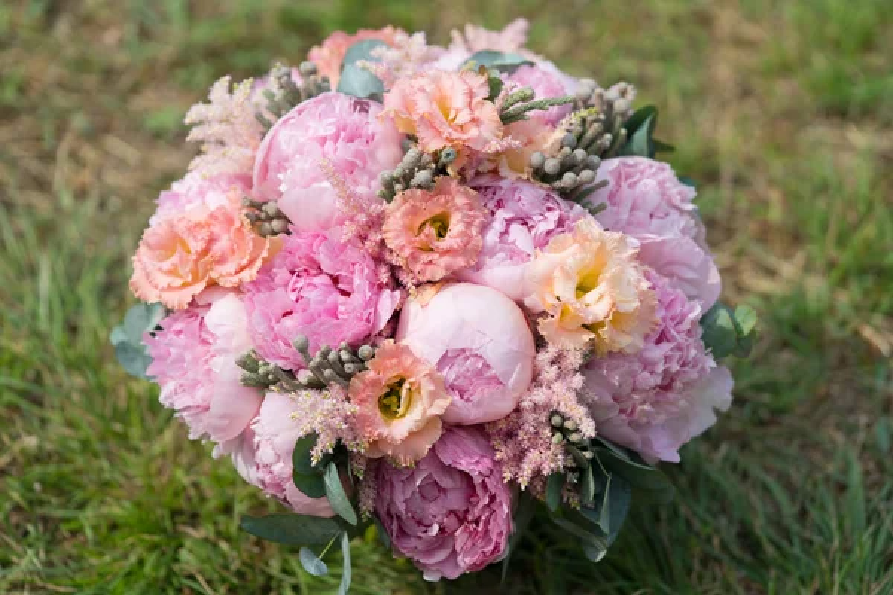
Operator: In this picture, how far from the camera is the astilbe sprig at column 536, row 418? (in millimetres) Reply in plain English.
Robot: Roughly 705 mm from the viewpoint.
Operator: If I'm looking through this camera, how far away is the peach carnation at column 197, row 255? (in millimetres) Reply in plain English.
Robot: 737 mm from the camera.
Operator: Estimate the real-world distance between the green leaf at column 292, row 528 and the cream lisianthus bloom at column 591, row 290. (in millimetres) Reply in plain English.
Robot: It comes to 202 mm.
